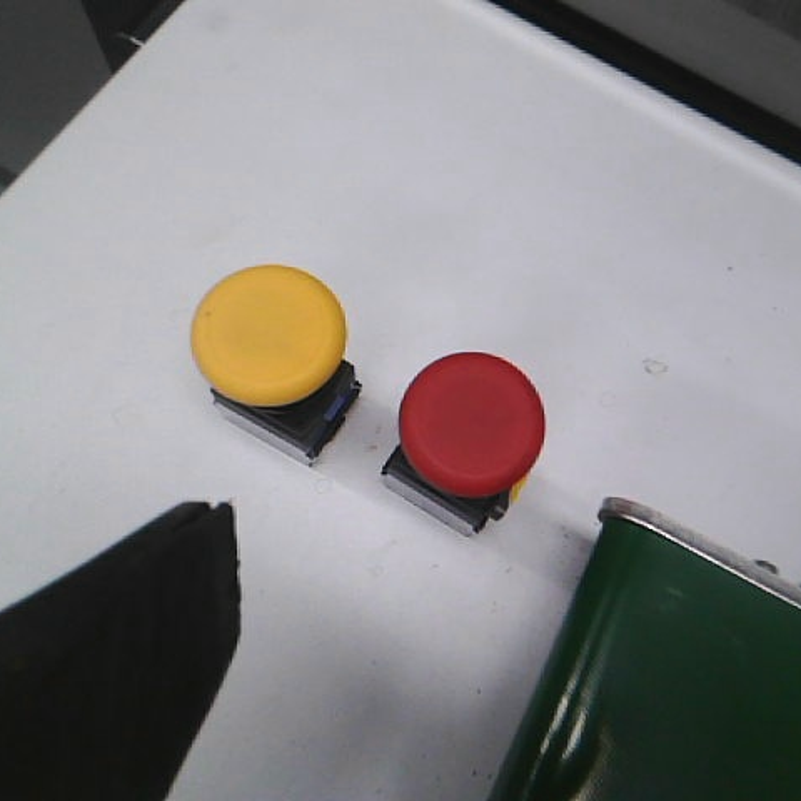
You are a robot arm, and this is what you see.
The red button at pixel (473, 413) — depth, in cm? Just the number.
21.0

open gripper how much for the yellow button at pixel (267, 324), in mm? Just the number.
37

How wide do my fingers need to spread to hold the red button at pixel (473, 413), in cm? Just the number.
3.7

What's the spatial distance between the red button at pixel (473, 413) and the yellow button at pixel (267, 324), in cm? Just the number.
5.7

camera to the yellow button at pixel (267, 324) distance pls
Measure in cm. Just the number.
20.9

